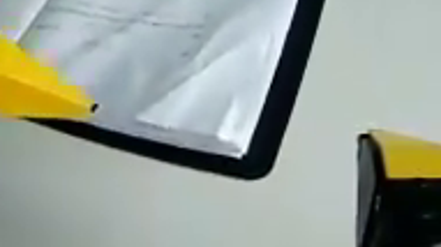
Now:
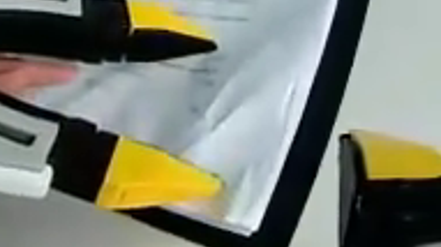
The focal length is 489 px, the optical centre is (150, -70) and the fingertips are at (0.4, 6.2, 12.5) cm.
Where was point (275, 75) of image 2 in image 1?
[254, 31]
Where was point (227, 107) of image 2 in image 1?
[214, 53]
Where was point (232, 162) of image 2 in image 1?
[219, 96]
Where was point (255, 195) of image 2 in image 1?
[240, 124]
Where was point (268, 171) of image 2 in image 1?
[251, 107]
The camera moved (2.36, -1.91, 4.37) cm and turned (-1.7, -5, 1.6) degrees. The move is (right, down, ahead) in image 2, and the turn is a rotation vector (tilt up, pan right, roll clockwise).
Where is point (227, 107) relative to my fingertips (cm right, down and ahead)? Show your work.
Same point in image 1: (214, 53)
Lens distortion: large, but it mostly cancels out here
Corrected for the turn = (214, 53) rotated by (1.7, 5, -1.6) degrees = (261, 37)
Parallax in y = 37 - 107 = -70 px
Pixels from centre = 37 - (-70) = 107 px
Depth = (focal length * move down - pixels from centre * move ahead) / parallax = (489 * (-1.91) - 107 * 4.37) / (-70) = (-933.99 - 467.59) / (-70) = -1401.58 / (-70) = 20.0 cm
Right of the camera ~ 3.3 cm
Down from the camera ~ 7.7 cm
From the fingertips = (right, down, depth) - fingertips = (3.3, 7.7, 20.0) - (0.4, 6.2, 12.5) = (2.9, 1.5, 7.5) cm
Would the fingertips close on that exact spot? no
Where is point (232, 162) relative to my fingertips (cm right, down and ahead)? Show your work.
Same point in image 1: (219, 96)
Lens distortion: too large to triangulate
Depth ~ 18.1 cm
Right of the camera ~ 3.3 cm
Down from the camera ~ 9.5 cm
From the fingertips = (right, down, depth) - fingertips = (3.3, 9.5, 18.1) - (0.4, 6.2, 12.5) = (2.9, 3.3, 5.6) cm
Would the fingertips close on that exact spot? no
